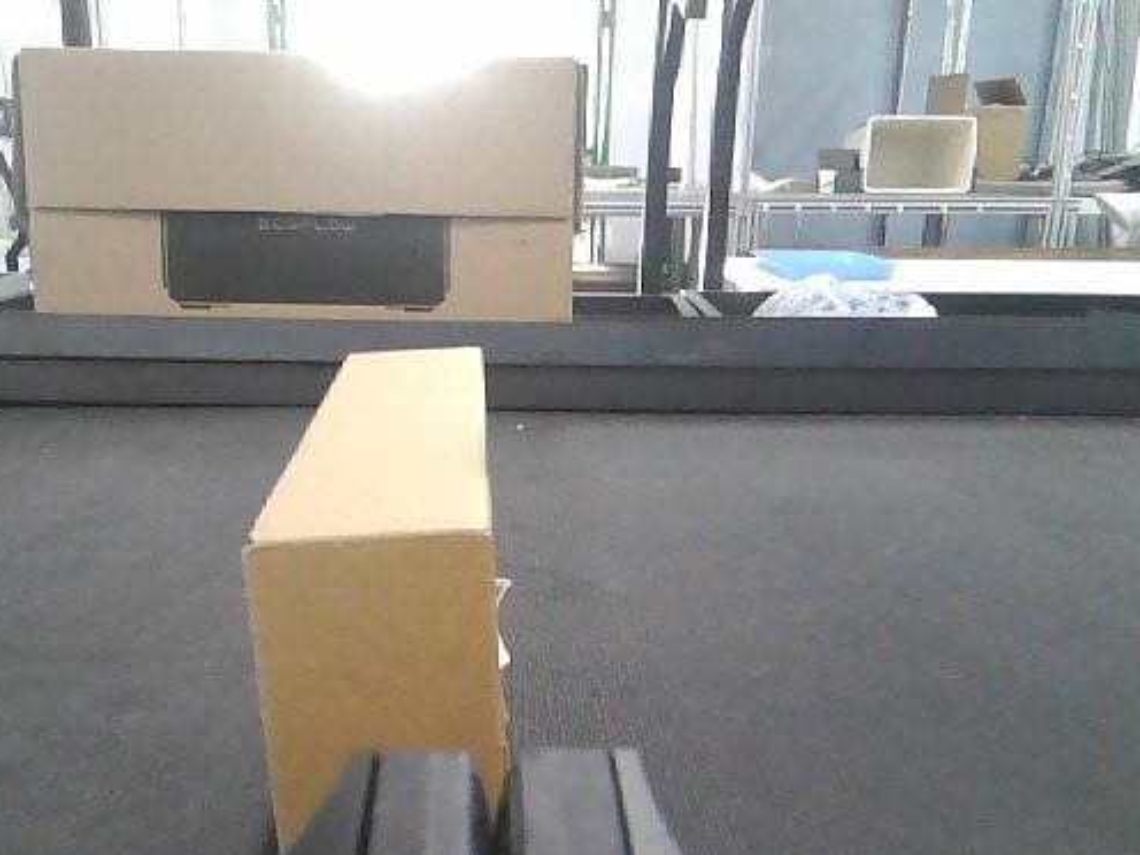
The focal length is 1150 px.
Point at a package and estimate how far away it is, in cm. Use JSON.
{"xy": [380, 621], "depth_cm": 28.6}
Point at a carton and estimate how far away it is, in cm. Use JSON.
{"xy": [304, 221], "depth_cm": 97.5}
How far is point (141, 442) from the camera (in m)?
0.893
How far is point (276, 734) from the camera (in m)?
0.313
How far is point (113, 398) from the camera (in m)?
1.000
